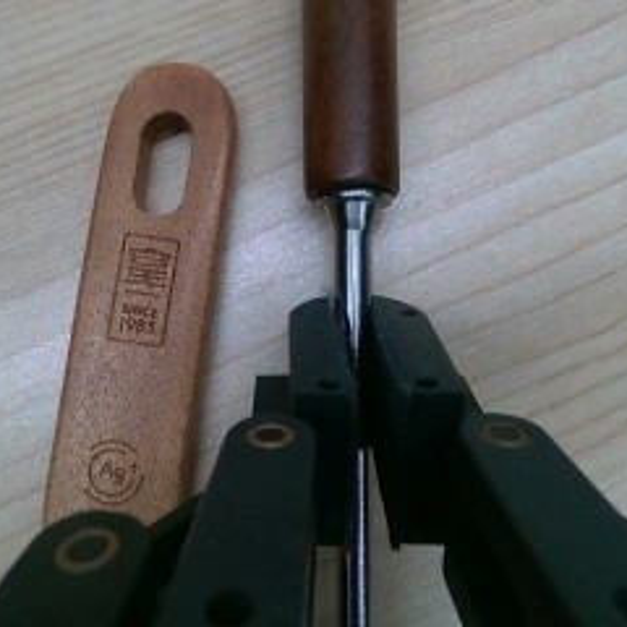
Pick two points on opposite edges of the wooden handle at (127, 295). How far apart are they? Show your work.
Actual span: about 2.5 cm
Endpoints: (79, 289), (209, 307)
Apparent span = sqrt((209 - 79)^2 + (307 - 289)^2) = 131 px
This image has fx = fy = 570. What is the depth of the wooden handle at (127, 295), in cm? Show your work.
Depth = focal length * actual span / apparent span = 570 * 2.5 / 131 = 10.9 cm
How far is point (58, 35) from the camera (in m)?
0.118
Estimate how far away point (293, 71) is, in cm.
11.7
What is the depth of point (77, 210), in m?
0.115
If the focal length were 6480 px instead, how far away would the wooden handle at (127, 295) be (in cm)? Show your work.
Depth = focal length * actual span / apparent span = 6480 * 2.5 / 131 = 123.7 cm
